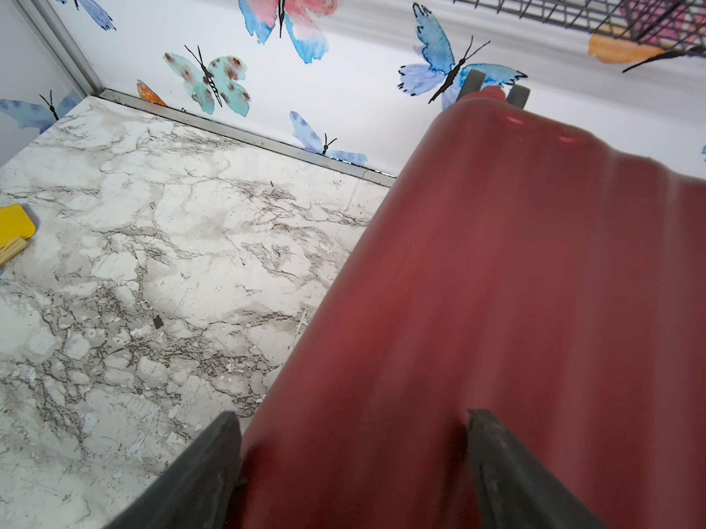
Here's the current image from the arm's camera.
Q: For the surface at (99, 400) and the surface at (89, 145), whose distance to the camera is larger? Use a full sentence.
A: As for the surface at (99, 400) and the surface at (89, 145), the farther away is the surface at (89, 145).
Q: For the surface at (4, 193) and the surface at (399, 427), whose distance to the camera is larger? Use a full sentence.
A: As for the surface at (4, 193) and the surface at (399, 427), the farther away is the surface at (4, 193).
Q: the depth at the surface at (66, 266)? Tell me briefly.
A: The scene depth at the surface at (66, 266) is 33.7 cm.
